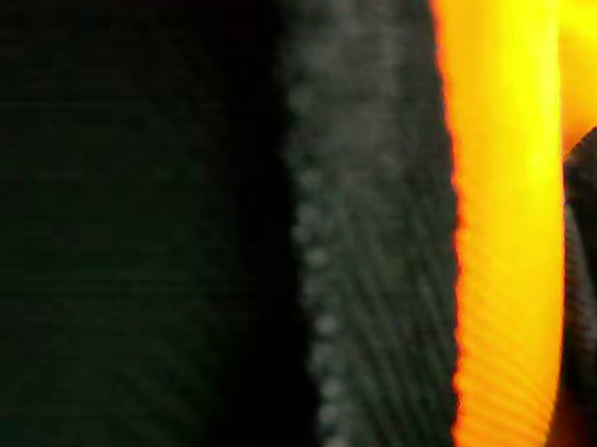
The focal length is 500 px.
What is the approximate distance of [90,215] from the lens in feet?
0.240

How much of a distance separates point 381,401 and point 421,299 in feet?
0.051

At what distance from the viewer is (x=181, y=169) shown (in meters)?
0.074

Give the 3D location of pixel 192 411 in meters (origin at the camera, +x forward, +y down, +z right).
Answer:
(0.071, 0.026, -0.014)

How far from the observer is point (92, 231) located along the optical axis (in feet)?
0.239

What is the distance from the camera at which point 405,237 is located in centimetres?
7.1

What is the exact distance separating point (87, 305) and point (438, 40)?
60 mm

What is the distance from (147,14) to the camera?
74 mm

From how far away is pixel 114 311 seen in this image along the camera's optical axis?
7.2 centimetres

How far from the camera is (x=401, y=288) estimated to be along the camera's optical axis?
0.234 feet

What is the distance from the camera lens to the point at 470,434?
0.235 feet

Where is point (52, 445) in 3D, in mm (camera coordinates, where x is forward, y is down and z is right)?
(70, 28, -30)

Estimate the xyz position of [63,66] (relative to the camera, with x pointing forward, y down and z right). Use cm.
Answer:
(7.4, -2.1, -3.1)

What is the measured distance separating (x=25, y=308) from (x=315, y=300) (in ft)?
0.122

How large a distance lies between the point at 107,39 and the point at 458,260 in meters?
0.058

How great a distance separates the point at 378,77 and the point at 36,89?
0.149 ft

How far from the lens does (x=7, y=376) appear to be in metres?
0.071
